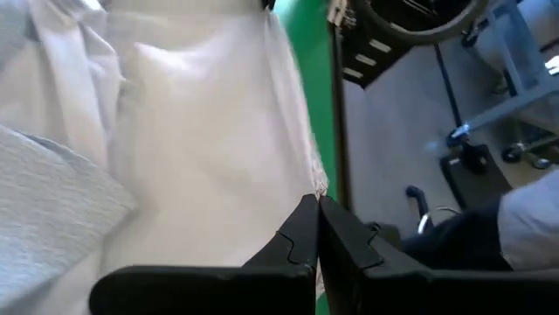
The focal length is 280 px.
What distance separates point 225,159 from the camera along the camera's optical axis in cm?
24.9

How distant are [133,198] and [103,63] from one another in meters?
0.120

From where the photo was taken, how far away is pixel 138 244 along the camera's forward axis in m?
0.203

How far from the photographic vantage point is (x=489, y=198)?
1.681 meters

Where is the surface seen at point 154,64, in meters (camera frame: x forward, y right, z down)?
(0.253, -0.115, -0.087)

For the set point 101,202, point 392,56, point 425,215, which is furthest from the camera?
point 425,215

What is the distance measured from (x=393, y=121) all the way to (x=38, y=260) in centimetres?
166.3

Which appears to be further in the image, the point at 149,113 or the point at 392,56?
the point at 392,56

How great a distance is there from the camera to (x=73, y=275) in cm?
17.9

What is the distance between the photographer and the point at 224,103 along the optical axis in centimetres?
27.2

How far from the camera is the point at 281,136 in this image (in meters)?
0.285

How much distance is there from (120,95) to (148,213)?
102mm

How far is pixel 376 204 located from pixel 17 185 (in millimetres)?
1329

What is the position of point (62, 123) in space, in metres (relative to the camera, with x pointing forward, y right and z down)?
(0.205, -0.161, -0.027)

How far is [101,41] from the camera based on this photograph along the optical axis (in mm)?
243

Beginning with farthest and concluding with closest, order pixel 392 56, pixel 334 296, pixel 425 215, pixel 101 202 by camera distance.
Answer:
pixel 425 215 > pixel 392 56 > pixel 101 202 > pixel 334 296

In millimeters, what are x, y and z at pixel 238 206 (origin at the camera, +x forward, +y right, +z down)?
(241, -37, 39)

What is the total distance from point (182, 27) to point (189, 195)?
175mm

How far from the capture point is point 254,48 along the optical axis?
12.38 inches

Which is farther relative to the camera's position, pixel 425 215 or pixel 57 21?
pixel 425 215

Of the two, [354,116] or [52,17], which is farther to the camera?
[354,116]

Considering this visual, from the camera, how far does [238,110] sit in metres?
0.276

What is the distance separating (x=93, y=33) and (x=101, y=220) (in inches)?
6.45
